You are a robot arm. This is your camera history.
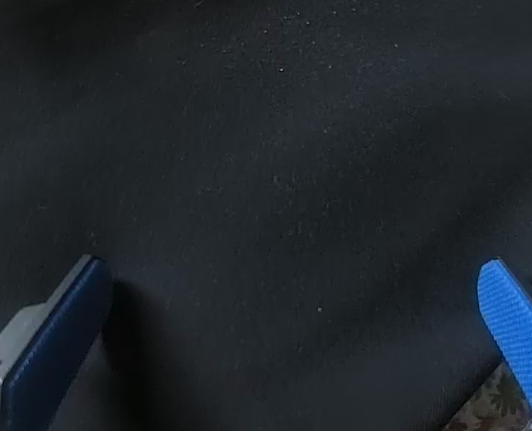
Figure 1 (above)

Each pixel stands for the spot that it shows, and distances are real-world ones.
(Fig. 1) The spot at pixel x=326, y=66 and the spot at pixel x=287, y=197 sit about 4.7 centimetres from each other.
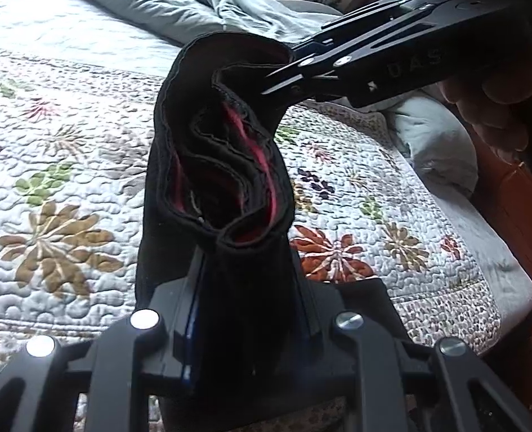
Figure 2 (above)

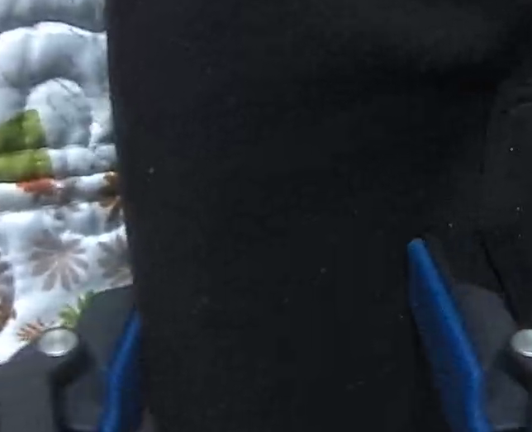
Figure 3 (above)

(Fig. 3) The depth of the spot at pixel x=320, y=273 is 10.9 centimetres.
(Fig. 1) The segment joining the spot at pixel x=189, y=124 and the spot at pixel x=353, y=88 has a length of 5.1 centimetres.
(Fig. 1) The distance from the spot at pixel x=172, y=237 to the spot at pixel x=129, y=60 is 6.1 centimetres.
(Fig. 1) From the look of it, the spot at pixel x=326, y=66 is 13.5 centimetres from the camera.
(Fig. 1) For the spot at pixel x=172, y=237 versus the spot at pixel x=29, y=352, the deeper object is the spot at pixel x=172, y=237.
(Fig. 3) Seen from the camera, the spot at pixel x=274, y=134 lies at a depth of 10.3 centimetres.
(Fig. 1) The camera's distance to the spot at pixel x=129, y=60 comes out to 13.4 centimetres.
